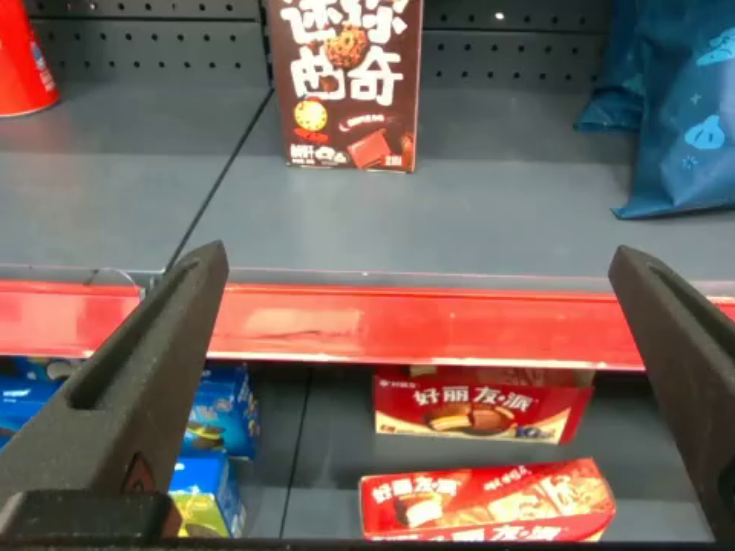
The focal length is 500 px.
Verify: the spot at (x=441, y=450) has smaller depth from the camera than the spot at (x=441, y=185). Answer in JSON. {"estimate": false}
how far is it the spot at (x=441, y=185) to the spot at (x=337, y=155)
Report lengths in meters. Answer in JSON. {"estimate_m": 0.073}
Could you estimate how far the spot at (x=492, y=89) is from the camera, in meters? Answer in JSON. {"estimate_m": 0.476}
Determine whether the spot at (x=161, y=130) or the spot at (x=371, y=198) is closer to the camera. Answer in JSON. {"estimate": "spot at (x=371, y=198)"}
